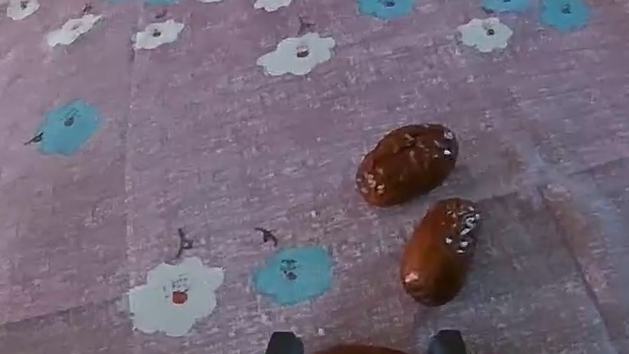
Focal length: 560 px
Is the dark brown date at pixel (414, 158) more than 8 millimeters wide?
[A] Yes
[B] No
[A]
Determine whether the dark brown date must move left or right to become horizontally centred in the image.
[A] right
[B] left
[B]
